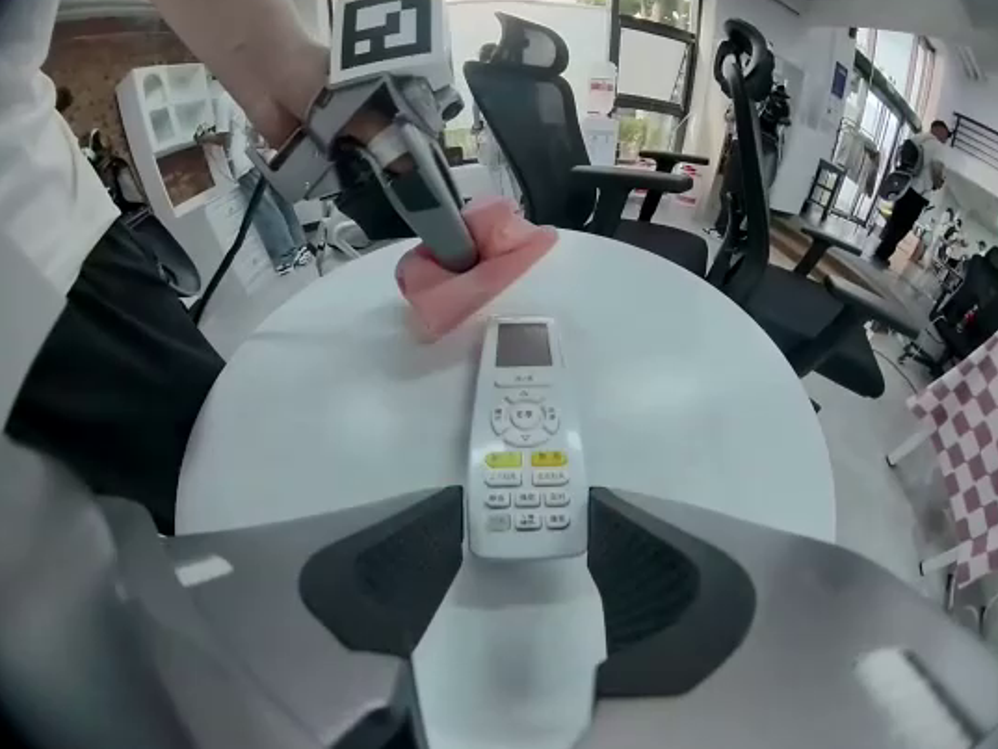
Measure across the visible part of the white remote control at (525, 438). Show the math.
Actual size ≈ 5.1 cm
Opposite edges: (471, 438), (578, 438)
Size in pixels = 578 − 471 = 107 px
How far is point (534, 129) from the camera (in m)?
0.723
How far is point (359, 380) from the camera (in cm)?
18.7
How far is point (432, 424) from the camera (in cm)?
16.2
